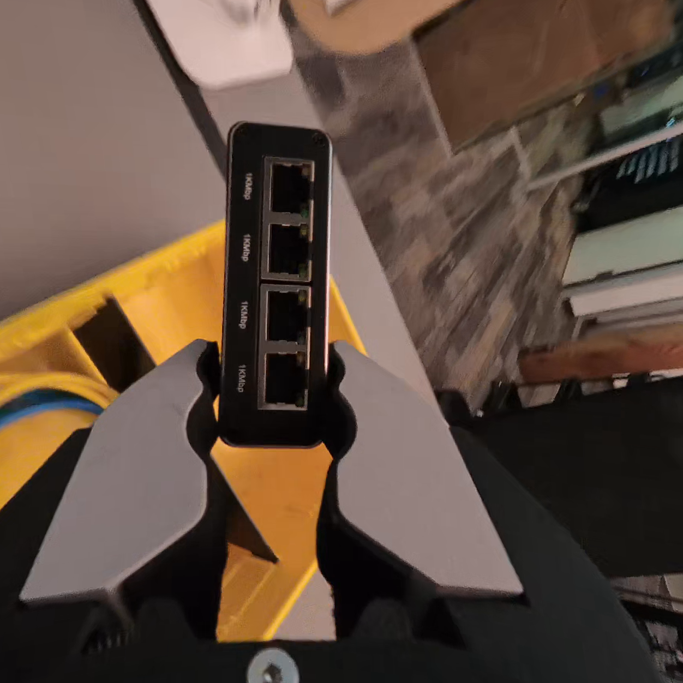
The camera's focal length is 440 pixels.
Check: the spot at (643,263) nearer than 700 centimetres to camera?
Yes
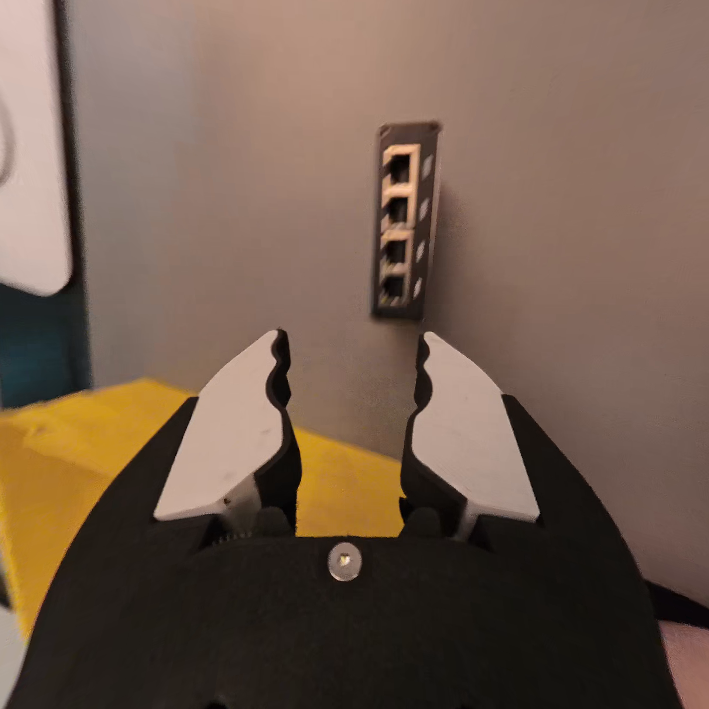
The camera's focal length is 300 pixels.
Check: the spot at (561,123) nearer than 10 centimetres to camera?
No
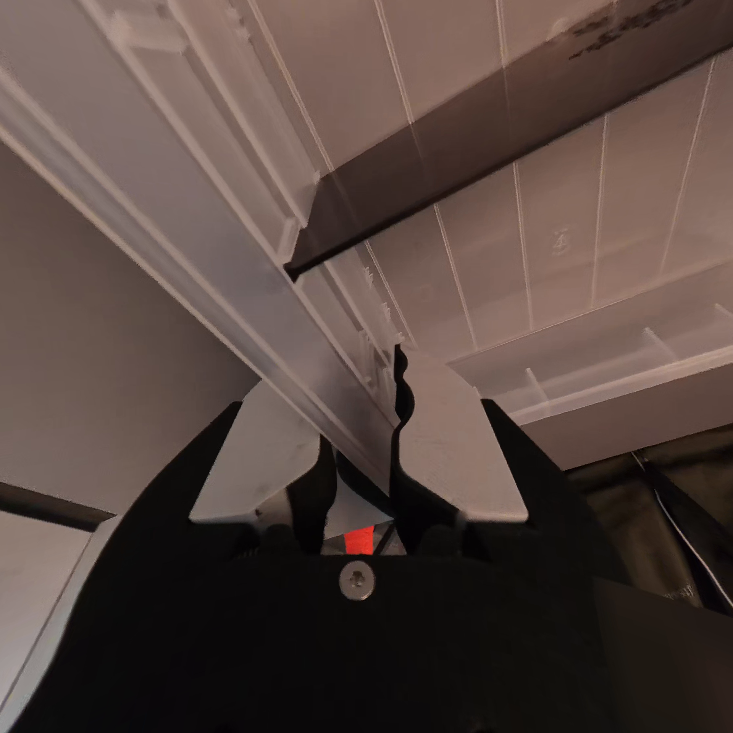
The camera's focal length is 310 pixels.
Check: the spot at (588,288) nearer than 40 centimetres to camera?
Yes
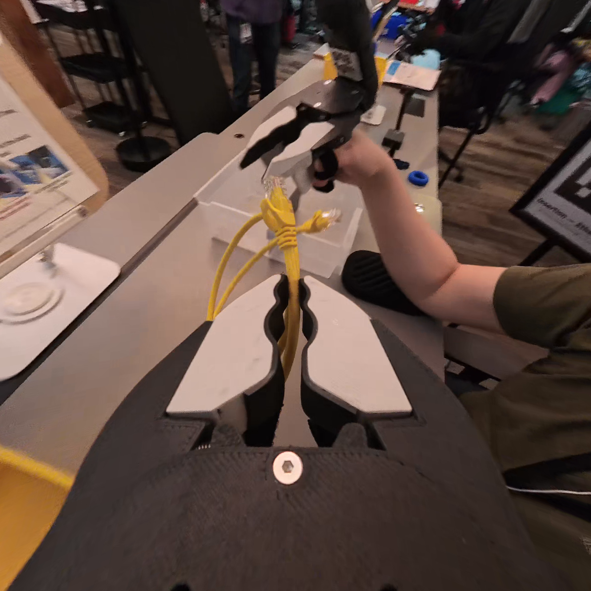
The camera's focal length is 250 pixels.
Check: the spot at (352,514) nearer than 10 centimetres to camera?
Yes
